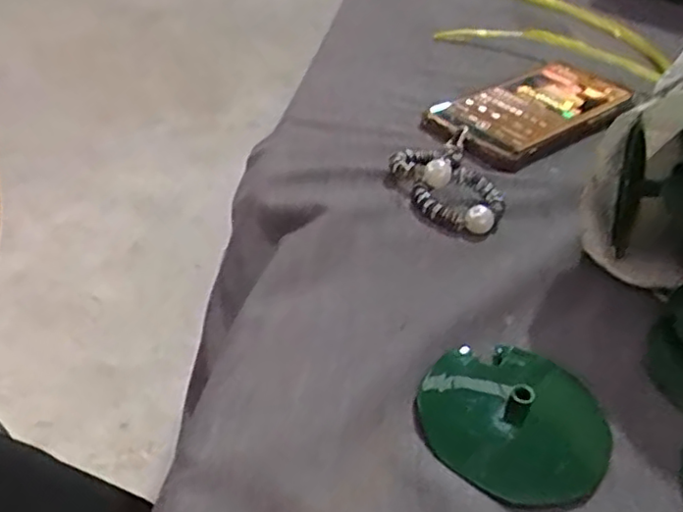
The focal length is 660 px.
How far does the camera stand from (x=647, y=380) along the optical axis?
298mm

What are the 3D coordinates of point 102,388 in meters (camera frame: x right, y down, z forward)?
(-0.407, 0.226, 1.122)

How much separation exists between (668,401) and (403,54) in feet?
1.247

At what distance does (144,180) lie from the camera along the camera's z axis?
1.530 m

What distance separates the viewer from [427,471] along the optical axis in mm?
249

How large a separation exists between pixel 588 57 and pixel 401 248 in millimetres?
303

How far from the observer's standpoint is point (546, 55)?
22.07 inches

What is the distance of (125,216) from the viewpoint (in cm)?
143.2

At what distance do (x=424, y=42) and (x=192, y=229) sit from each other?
90.9cm

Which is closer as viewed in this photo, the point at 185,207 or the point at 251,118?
the point at 185,207

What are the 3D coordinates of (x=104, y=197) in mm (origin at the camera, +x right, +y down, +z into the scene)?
(-529, -130, 1471)

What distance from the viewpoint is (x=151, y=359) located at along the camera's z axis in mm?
1155

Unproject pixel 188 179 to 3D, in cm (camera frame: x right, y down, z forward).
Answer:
(-35.1, -17.7, 151.5)

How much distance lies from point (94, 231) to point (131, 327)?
0.282m

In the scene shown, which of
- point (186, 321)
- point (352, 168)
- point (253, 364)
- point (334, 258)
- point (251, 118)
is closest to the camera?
point (253, 364)

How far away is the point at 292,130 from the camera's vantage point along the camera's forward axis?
16.84 inches

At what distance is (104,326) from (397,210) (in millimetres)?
972

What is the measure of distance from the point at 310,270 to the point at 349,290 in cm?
2.4

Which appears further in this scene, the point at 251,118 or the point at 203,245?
the point at 251,118

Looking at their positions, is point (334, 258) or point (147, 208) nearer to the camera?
point (334, 258)

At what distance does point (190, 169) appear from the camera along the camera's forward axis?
1538mm

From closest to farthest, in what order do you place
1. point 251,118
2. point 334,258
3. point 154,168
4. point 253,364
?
1. point 253,364
2. point 334,258
3. point 154,168
4. point 251,118

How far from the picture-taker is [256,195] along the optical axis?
376mm
